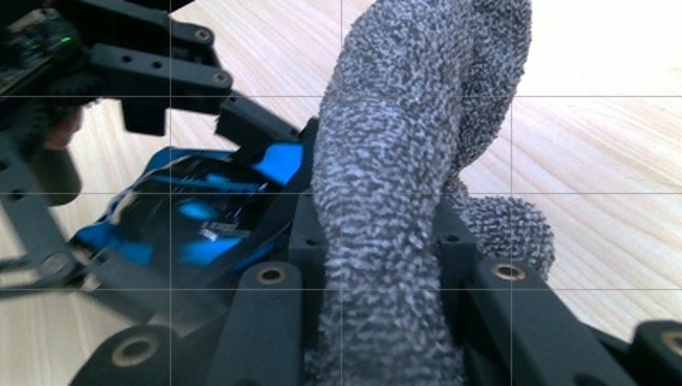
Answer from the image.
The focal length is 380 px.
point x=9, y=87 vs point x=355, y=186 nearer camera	point x=355, y=186
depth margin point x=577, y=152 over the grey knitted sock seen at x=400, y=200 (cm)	15.4
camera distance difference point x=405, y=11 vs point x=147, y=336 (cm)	3.5
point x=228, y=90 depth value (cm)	14.6
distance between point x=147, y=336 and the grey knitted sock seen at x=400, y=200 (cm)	5.0
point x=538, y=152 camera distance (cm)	23.4
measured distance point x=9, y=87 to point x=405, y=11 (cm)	11.8
